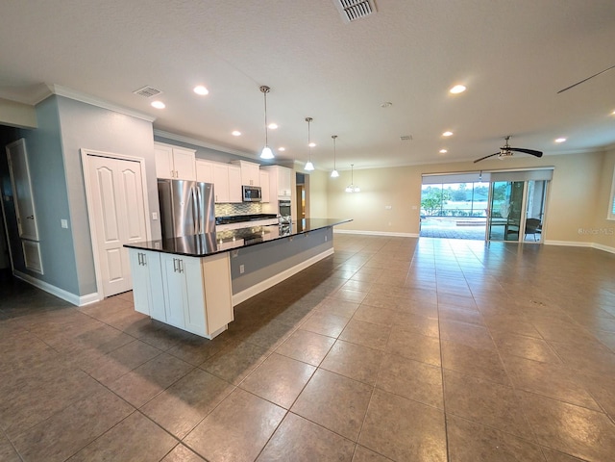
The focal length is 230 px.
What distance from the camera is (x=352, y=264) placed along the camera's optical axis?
4.99m

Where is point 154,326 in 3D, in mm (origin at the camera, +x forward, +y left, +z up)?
(2541, 1662, -1037)

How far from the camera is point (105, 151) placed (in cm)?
317

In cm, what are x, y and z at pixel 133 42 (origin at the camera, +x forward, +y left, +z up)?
(202, 150, 162)

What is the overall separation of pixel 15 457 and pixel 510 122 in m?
6.56

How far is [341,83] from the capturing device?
8.94 feet

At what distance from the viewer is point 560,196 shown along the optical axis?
22.3 feet

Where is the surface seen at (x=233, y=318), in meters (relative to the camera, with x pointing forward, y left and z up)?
(2.50, 0.79, -0.93)

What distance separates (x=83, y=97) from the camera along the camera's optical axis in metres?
2.92

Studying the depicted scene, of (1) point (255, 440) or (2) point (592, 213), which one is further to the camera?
(2) point (592, 213)

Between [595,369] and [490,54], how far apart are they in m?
2.82

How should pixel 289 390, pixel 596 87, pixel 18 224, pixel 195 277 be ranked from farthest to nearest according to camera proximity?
pixel 18 224 > pixel 596 87 > pixel 195 277 > pixel 289 390

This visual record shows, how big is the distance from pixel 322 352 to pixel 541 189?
351 inches

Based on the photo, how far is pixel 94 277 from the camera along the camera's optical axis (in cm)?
315

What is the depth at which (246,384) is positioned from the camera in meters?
1.71

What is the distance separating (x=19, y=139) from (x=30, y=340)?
3.06 m

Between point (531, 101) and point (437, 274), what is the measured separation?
113 inches

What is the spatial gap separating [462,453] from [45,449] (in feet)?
7.34

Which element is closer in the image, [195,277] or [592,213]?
[195,277]

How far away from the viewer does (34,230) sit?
356cm

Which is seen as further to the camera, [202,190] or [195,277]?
[202,190]

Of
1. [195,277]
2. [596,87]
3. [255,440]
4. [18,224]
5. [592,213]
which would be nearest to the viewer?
[255,440]

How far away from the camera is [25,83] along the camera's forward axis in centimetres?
264
